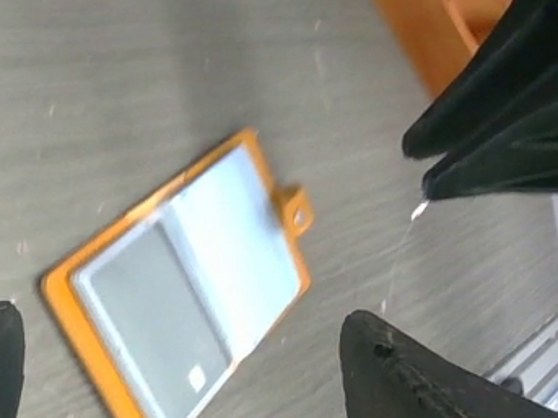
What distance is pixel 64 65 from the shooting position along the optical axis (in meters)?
0.309

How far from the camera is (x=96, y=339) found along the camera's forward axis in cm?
30.0

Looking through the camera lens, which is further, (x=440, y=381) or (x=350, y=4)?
(x=350, y=4)

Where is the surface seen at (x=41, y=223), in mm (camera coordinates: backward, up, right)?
(-292, -6, -102)

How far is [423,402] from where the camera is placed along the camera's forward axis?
0.096 metres

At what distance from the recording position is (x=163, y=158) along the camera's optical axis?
35.1 centimetres

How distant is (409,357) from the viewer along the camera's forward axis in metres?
0.109

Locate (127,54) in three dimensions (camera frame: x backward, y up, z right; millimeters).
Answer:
(-339, 75, -74)

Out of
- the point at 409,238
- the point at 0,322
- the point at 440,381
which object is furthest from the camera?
the point at 409,238

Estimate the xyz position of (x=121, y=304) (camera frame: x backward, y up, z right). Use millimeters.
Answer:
(-307, -43, -71)

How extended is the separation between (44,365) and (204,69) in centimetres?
17.9

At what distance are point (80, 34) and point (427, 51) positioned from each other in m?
0.301

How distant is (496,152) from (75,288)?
0.581 ft

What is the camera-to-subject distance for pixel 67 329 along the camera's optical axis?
0.290 metres

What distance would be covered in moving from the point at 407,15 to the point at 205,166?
23.3 centimetres

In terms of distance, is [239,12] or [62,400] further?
[239,12]

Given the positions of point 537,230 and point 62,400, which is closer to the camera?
point 62,400

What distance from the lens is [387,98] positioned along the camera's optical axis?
1.728 ft

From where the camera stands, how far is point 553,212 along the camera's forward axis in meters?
0.767

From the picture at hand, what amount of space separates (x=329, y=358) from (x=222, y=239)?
0.126m

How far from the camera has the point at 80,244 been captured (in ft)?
1.006

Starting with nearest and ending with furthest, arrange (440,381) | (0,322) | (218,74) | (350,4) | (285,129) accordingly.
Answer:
(440,381) → (0,322) → (218,74) → (285,129) → (350,4)

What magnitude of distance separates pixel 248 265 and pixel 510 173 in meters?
0.146
